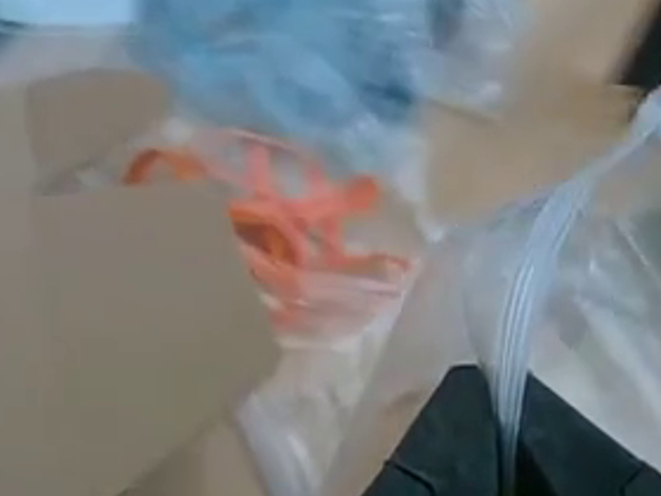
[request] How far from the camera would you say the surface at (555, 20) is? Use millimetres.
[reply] 435 mm
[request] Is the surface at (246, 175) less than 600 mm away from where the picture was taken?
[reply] Yes
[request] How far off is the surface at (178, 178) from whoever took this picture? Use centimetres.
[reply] 27.8 cm
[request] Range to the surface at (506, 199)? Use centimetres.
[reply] 32.5 cm
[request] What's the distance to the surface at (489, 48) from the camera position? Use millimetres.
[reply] 369 mm
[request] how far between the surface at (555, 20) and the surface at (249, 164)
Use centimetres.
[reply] 24.0 cm
